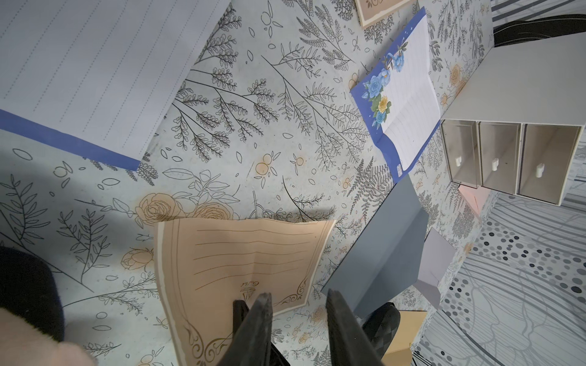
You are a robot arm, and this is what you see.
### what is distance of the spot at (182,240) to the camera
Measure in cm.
Approximately 17.1 centimeters.

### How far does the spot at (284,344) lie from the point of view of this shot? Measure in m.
Roughly 0.283 meters.

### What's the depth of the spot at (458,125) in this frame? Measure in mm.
About 322 millimeters from the camera.

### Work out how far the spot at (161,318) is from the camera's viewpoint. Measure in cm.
Maybe 18.4 centimeters.

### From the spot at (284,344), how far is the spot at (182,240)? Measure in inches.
~8.3 inches

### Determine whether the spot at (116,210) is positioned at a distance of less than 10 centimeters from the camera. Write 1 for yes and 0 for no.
0

